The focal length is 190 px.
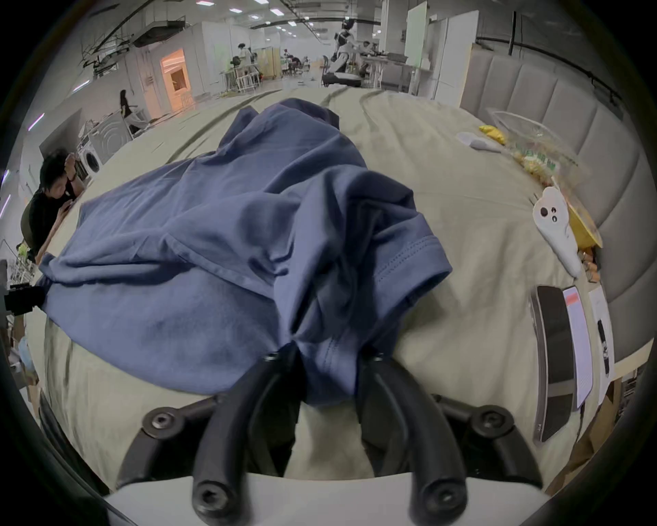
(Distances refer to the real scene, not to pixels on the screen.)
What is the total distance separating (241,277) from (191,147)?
13.63 inches

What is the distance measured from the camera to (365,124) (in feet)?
0.962

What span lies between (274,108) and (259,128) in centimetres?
3.1

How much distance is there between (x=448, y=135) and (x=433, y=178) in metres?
0.231

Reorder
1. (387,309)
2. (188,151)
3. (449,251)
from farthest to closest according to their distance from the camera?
(188,151) > (449,251) > (387,309)

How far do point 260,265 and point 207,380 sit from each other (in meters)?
0.086

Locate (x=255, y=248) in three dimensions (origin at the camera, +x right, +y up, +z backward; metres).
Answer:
(-0.046, 0.009, -0.116)

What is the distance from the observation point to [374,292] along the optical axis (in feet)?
0.331

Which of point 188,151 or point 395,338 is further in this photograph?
point 188,151

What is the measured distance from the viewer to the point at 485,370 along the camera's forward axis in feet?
0.310

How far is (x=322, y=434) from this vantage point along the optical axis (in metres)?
0.082

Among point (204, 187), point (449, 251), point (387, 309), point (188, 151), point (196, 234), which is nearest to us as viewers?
point (387, 309)

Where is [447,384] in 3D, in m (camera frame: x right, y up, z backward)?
(0.076, -0.078, -0.094)

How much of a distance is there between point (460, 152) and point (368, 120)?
18.5cm

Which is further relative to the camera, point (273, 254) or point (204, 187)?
point (204, 187)

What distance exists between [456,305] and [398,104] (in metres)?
0.585

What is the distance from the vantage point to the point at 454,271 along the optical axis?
0.137 metres

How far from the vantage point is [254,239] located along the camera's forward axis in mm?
116

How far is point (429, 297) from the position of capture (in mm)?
126

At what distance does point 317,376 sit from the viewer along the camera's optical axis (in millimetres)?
91

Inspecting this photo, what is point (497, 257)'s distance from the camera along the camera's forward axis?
0.145m

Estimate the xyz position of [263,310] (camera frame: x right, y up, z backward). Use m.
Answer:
(-0.043, -0.031, -0.121)

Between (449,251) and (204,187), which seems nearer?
(449,251)
